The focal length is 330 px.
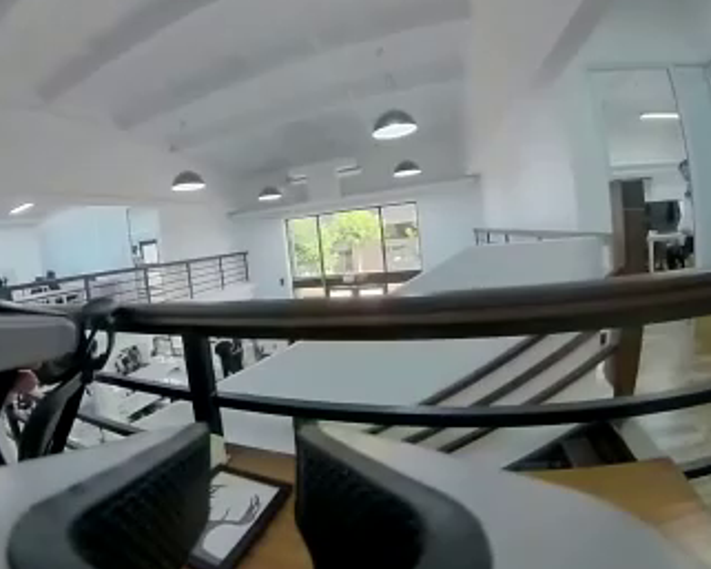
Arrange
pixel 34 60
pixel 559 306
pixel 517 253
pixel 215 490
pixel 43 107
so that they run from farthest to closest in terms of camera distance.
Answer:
pixel 43 107, pixel 34 60, pixel 517 253, pixel 559 306, pixel 215 490

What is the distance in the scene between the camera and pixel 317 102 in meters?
4.908

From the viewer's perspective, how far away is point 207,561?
0.341m

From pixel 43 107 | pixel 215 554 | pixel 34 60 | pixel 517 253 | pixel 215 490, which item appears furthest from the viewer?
pixel 43 107

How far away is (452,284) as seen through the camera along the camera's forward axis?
2.072m

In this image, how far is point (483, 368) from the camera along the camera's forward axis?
205.9 centimetres

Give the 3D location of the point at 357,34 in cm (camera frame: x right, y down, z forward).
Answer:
(18.8, -304.0, 357.3)

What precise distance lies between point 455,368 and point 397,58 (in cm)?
412.2

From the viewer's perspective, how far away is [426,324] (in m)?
0.583

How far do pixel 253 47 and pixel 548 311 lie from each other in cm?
434.9

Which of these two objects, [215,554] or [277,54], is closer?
[215,554]

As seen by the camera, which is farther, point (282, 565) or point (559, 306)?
point (559, 306)

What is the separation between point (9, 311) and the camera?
0.150m

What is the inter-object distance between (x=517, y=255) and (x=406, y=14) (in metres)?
3.251

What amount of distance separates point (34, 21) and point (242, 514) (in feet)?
14.165

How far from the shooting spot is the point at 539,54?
6.963 feet

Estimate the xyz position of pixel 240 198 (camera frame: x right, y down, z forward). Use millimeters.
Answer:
(-2140, -1650, 5966)

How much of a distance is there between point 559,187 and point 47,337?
364.4 centimetres

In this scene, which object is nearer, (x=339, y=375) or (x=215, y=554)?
(x=215, y=554)

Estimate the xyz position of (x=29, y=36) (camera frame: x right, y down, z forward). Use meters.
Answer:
(-3.203, -2.638, 1.858)

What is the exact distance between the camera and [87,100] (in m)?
3.329

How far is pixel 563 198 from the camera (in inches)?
115.81

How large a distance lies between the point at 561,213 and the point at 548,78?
1.185 m
